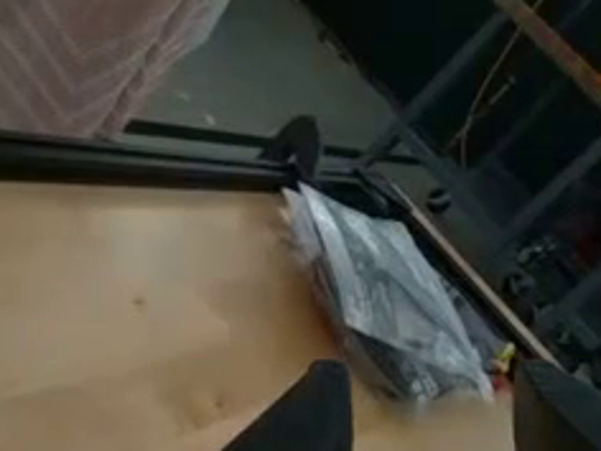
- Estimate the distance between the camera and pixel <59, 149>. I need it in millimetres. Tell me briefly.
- About 486 millimetres.
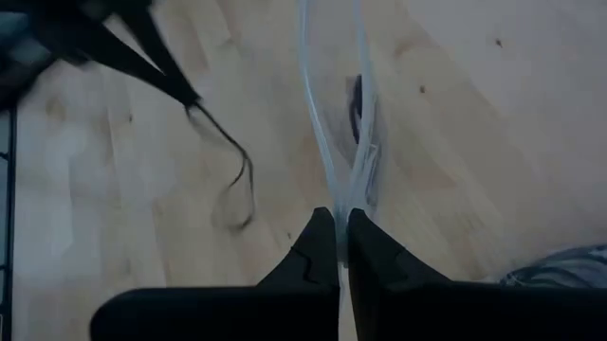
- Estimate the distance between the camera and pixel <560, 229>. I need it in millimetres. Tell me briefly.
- About 205 millimetres.
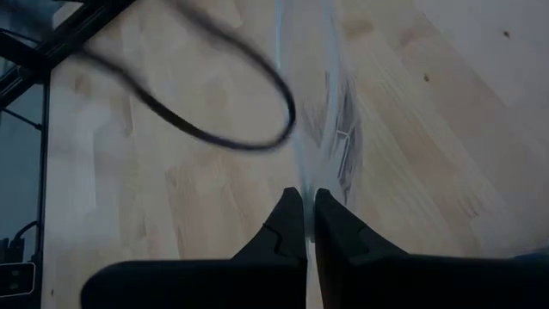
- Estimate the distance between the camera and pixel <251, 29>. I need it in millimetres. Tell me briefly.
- About 369 millimetres.
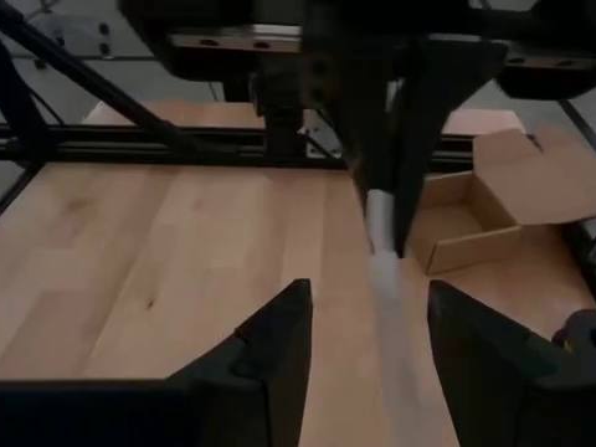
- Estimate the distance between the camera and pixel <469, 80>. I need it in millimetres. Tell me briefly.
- About 137 millimetres.
